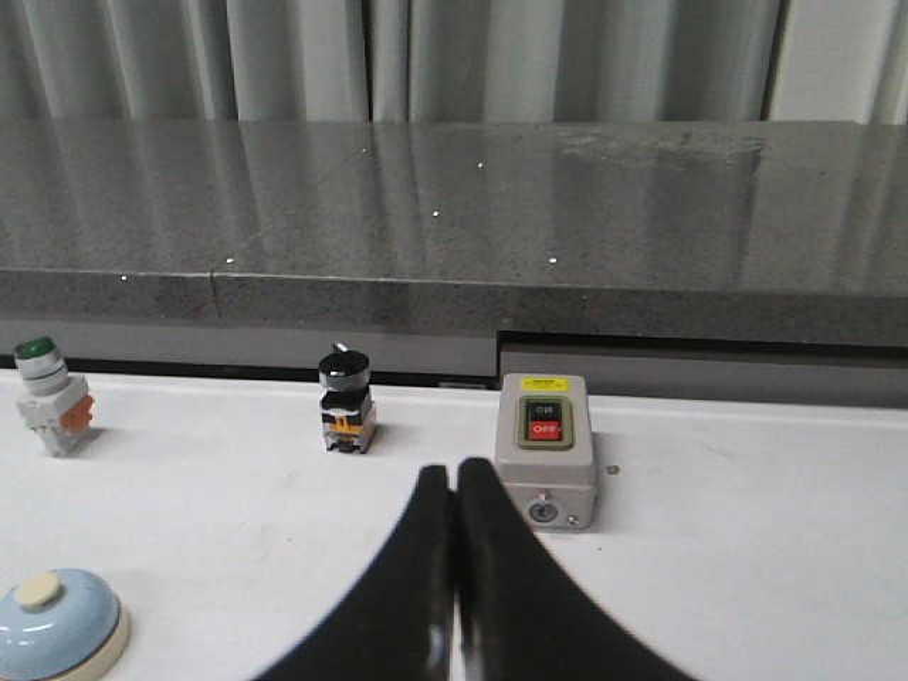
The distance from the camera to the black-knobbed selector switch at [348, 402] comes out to 0.47 metres.
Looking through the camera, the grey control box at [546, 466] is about 0.40 metres away.
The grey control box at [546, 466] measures 0.06 metres across.
